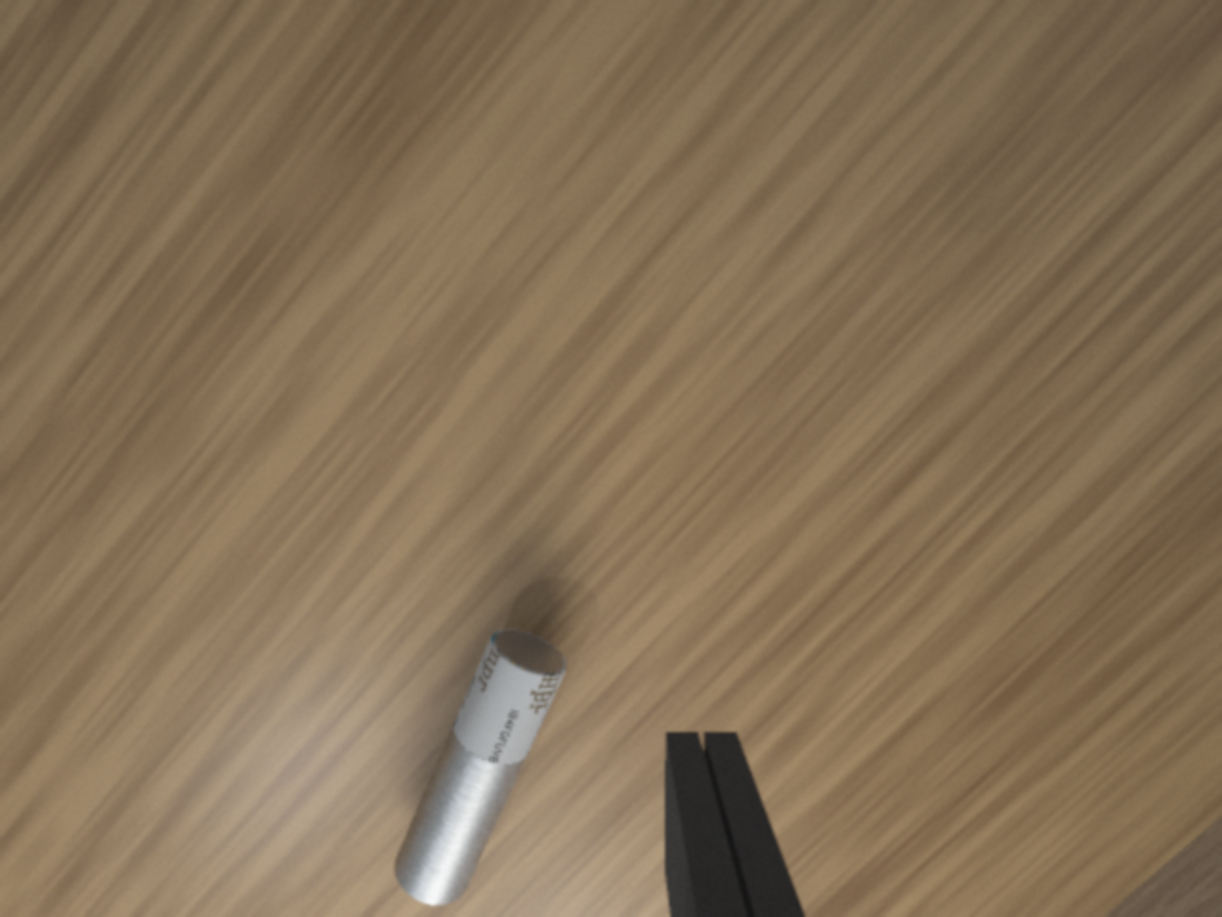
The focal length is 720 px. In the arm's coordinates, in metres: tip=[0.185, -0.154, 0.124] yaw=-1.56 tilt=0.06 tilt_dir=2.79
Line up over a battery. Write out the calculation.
Battery: at (478, 765)
Spot straight below the gripper: (654, 548)
Error right in the image ≈ -0.045 m
Error up in the image ≈ -0.050 m
Image right, in the arm's axes = (cos(yaw), sin(yaw)) = (cos(-1.56), sin(-1.56)) = (0.011, -1.000)
Image up, in the arm's axes = (-sin(yaw), cos(yaw)) = (1.000, 0.011)
Move = error right × image right + error up × image up = -0.045 × (0.011, -1.000) + (-0.050) × (1.000, 0.011) = (-0.050, 0.044) m
New position = tip + move = (0.185, -0.154) + (-0.050, 0.044) = (0.135, -0.110) m
Length of the move = √((-0.050)² + 0.044²) = 0.067 m
Already lined up (within 0.02 m)? 0.067 ≥ 0.02, so no
